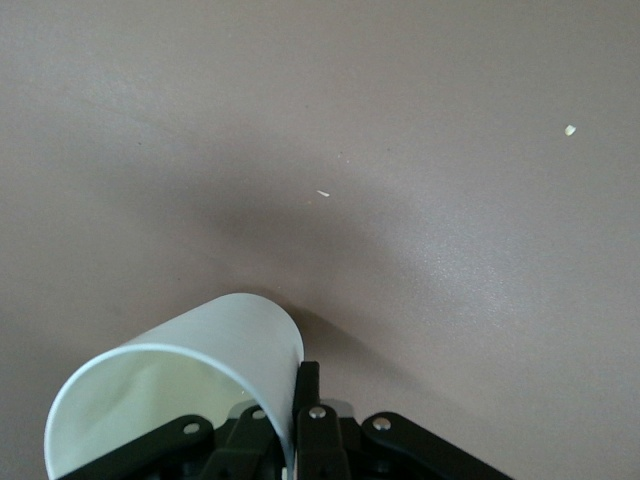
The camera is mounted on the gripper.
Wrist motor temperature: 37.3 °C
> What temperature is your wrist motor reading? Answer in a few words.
37.3 °C
> What's the camera's distance to the cup located at (180, 386)?
roughly 17.1 centimetres
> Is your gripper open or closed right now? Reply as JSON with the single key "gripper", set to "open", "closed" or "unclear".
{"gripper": "closed"}
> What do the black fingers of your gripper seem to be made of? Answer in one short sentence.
They seem to be made of black plastic, with metal screws.
> What's the length of the vector from the spot at (353, 322) to the cup located at (180, 386)?
roughly 8.7 centimetres
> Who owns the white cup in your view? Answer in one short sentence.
I can't tell from the photo who owns the cup.
